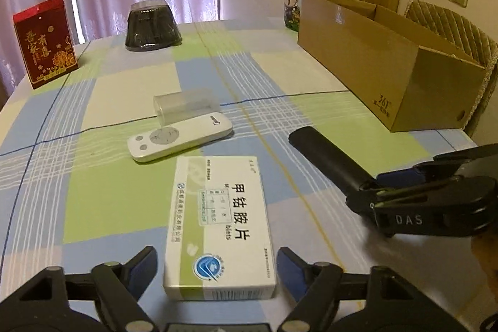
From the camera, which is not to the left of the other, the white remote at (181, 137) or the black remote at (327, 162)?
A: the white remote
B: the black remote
B
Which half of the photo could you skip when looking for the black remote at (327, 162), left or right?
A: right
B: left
B
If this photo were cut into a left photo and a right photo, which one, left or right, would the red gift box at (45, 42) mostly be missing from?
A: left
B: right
B
